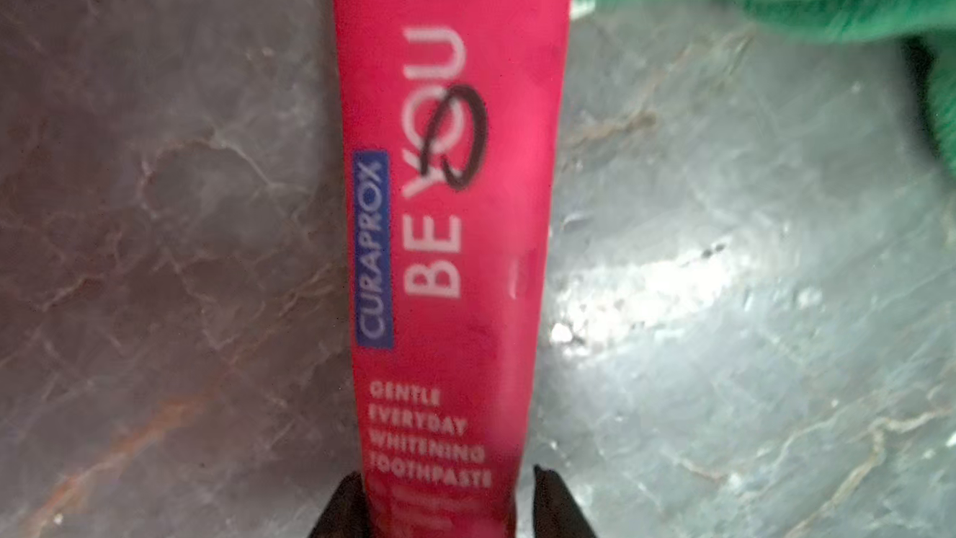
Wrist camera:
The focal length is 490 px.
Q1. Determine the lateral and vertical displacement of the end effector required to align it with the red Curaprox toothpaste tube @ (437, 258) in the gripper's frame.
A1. Left by 0.1 in, up by 1.9 in

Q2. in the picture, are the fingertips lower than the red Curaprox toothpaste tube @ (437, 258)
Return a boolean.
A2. True

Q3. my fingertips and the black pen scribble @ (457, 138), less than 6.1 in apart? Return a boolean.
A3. True

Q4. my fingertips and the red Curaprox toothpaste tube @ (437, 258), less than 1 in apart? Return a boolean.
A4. False

